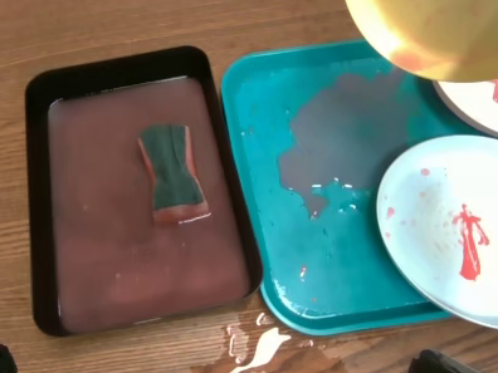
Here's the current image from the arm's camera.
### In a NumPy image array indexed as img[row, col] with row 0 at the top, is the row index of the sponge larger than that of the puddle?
No.

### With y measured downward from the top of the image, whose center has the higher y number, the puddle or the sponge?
The puddle.

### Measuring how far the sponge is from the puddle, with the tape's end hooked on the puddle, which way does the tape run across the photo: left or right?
Left.

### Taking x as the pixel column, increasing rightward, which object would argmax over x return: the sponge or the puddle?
The puddle.

